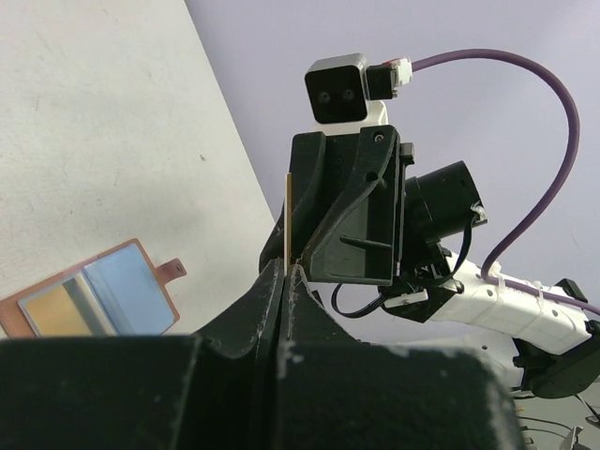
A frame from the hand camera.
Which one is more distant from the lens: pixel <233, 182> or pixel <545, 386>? Given pixel <233, 182> and pixel <545, 386>, the farther one from the lens is pixel <233, 182>.
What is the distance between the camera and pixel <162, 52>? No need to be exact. The distance from the camera to pixel <162, 52> is 59 cm.
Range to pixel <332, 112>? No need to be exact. The distance from the camera to pixel <332, 112> is 27 cm.
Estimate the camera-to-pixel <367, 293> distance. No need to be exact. From where the picture was taken, pixel <367, 293> is about 81 cm away.
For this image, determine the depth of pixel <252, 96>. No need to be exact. The range from the camera to pixel <252, 96> is 78 cm.
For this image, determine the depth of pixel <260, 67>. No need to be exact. Pixel <260, 67> appears at a camera distance of 76 cm.
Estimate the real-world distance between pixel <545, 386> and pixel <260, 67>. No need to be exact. The straight-line distance between pixel <545, 386> and pixel <260, 67> is 72 cm.
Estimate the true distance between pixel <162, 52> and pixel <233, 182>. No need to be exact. Pixel <233, 182> lies at a distance from pixel <162, 52> of about 24 cm.
